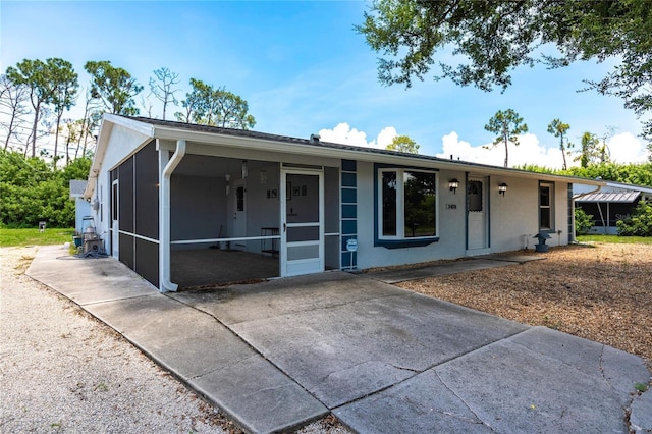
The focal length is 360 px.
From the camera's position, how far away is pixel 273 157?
5836 millimetres

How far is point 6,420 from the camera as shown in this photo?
2.12 metres

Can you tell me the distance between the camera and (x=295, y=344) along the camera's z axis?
322 cm

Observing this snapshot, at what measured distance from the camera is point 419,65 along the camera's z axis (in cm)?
833

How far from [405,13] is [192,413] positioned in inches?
306

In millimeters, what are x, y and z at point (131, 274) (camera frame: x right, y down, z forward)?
(-3477, 1031, 6527)

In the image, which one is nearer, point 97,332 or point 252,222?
point 97,332

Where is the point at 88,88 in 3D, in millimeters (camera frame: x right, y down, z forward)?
(-15525, -8411, 23781)

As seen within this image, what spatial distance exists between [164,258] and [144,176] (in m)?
1.73

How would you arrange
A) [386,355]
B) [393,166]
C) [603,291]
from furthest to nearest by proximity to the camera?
[393,166] → [603,291] → [386,355]

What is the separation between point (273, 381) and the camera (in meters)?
2.56

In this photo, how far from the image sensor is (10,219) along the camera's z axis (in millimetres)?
17922

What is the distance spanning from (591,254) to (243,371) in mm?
10582

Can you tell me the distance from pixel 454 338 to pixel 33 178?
23.4m

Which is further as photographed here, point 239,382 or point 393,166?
point 393,166

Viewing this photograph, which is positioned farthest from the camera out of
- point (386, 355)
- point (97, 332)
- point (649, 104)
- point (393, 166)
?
point (393, 166)

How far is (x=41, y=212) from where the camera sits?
1791 centimetres

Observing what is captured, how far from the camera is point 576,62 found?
593 cm

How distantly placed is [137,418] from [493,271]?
6591 millimetres

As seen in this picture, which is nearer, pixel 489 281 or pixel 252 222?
pixel 489 281

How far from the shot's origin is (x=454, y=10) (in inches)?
271

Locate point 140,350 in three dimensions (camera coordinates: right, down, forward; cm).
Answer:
(-161, 116, 315)

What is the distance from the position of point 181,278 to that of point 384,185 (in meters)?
4.16
